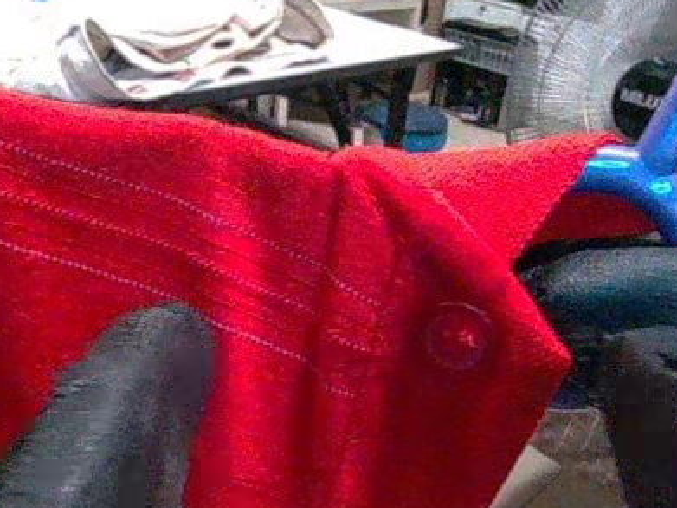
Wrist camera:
Prompt: What is the Euclidean distance between the point at (336, 58) and the point at (12, 229)? Answer in cm. Don't use digits.
Response: eighty-eight centimetres

Prompt: What is the Euclidean distance between the point at (617, 65) and the point at (260, 439)? Answer in cm. Don't use digits.
Response: ninety-eight centimetres

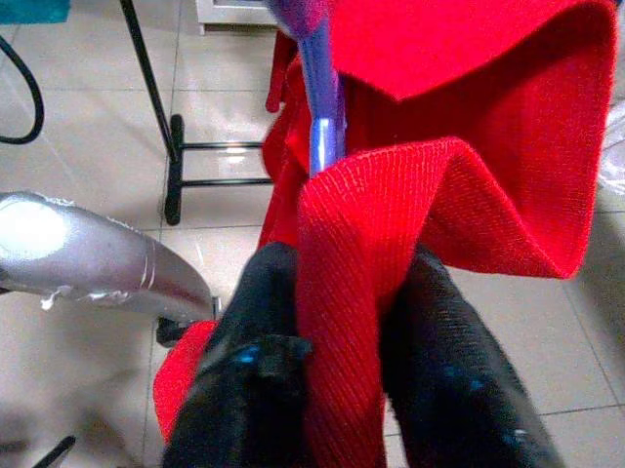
Prompt: What is the Euclidean distance between the point at (264, 292) and the point at (452, 149)? Answer in cm. Don't use digits.
Response: four centimetres

Prompt: What is the Euclidean distance between the point at (204, 247) and the point at (29, 211)? Answer in cm. Don't use digits.
Response: fifty-nine centimetres

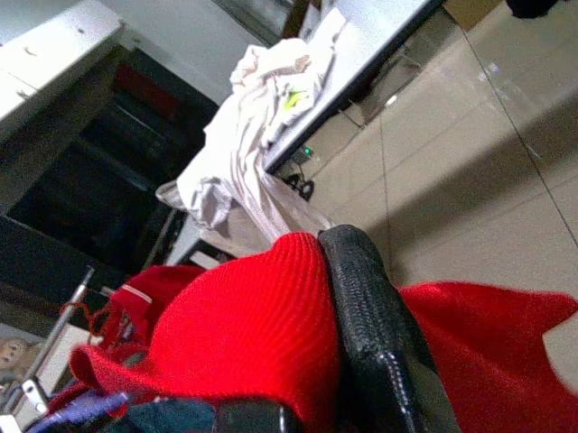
Prompt: What is the Euclidean distance between the point at (570, 204) and the point at (322, 68)? Answer in cm. Don't use digits.
Response: seventy centimetres

Prompt: What is the Euclidean distance between the point at (385, 277) and the point at (230, 103)? Answer in cm. Don't use digits.
Response: eighty-six centimetres

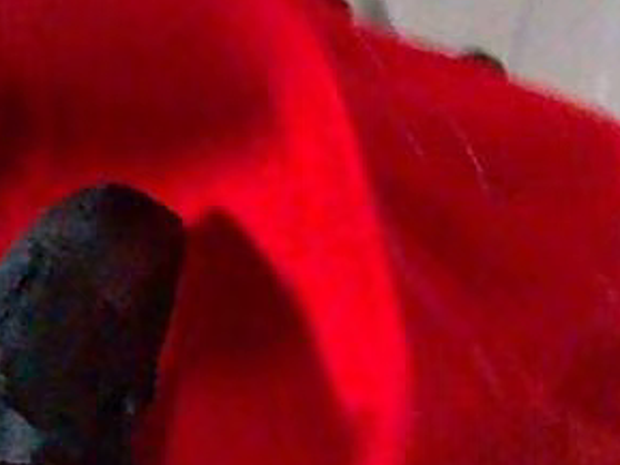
Prompt: What is the Euclidean distance between the point at (316, 376) and the point at (346, 140)? Answer in cm. Don't use digits.
Response: three centimetres

Prompt: What is the Euclidean distance between the point at (58, 459) and the point at (297, 328)? Answer in cm. Don't use digits.
Response: three centimetres

